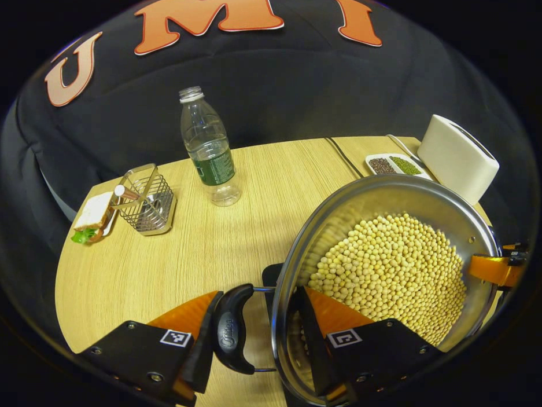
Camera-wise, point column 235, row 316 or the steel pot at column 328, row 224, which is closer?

Point column 235, row 316 is nearer.

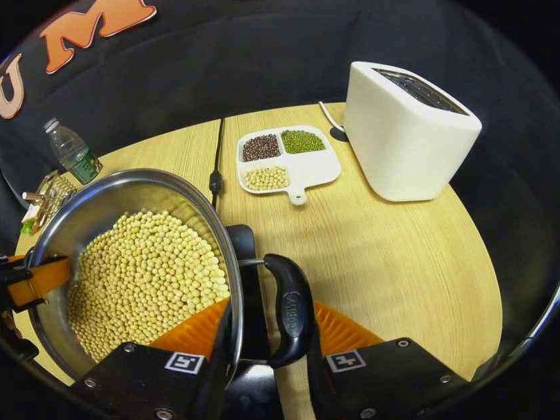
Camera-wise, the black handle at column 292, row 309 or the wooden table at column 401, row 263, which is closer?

The black handle is nearer.

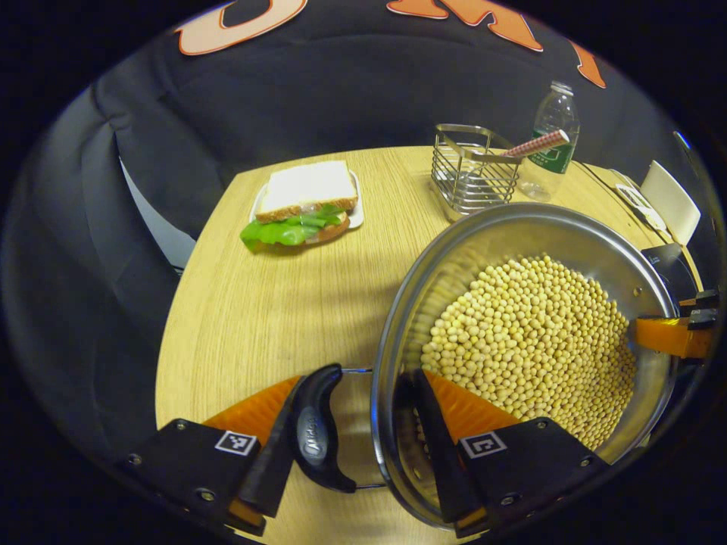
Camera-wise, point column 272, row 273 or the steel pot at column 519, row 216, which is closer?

The steel pot at column 519, row 216 is nearer.

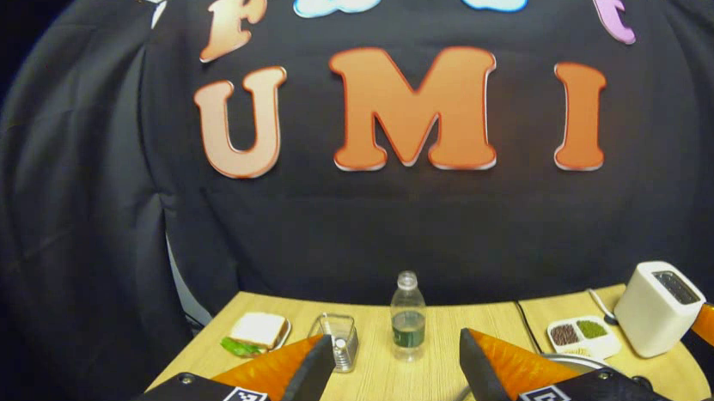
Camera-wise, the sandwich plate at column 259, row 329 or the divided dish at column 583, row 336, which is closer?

The divided dish is nearer.

